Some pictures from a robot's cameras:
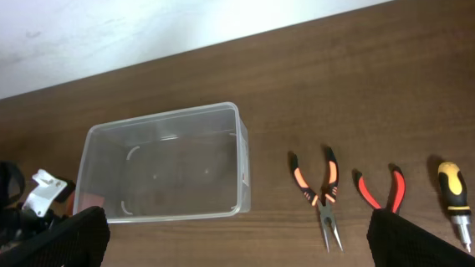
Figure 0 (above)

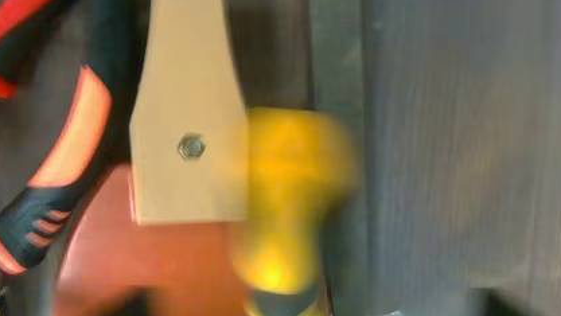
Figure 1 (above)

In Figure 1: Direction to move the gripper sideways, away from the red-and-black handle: right.
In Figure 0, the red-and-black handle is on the right.
